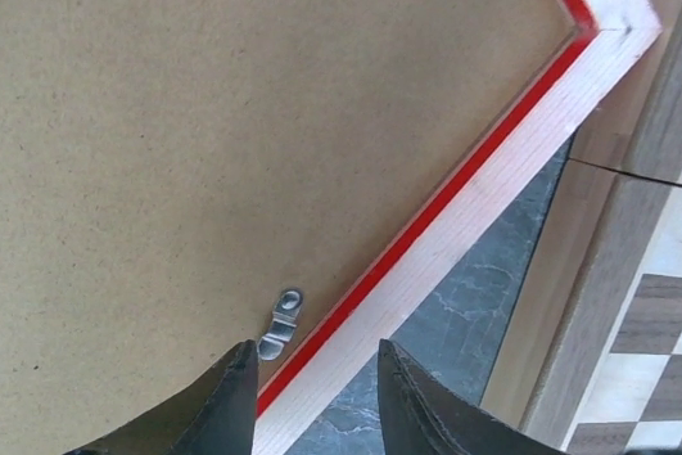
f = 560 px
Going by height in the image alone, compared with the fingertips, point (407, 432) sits lower.
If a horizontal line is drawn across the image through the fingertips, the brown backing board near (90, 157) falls above it.
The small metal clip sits 16 cm from the camera.
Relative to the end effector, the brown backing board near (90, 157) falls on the left.
